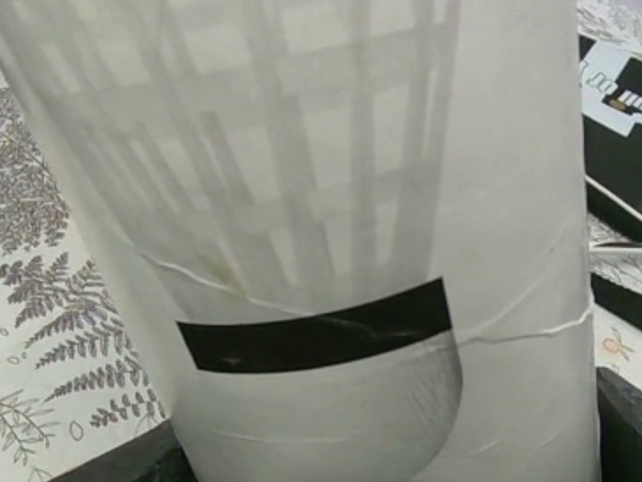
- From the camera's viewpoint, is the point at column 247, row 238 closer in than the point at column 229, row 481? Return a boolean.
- true
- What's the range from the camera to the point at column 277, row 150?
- 6.3 cm
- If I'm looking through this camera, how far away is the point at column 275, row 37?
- 5.9 cm
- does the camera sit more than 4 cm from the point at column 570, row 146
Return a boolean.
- true
